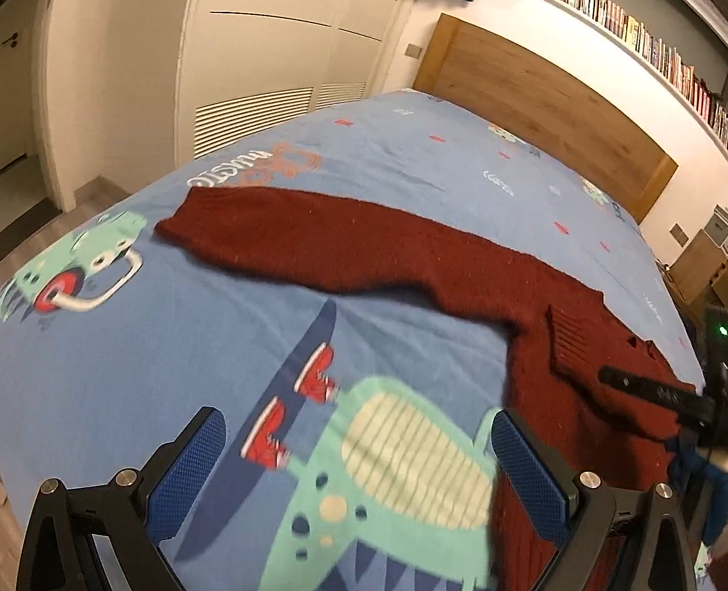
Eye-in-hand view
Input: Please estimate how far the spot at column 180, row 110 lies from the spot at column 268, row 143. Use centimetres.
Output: They're about 49.0 centimetres apart.
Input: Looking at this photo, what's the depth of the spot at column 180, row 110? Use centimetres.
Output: Somewhere near 66.3 centimetres.
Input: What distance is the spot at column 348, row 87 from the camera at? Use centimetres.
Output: Looks like 141.5 centimetres.
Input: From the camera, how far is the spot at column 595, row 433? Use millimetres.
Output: It's roughly 234 millimetres from the lens.
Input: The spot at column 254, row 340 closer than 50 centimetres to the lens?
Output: yes
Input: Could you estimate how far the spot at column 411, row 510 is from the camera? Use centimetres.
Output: That's 17.4 centimetres.
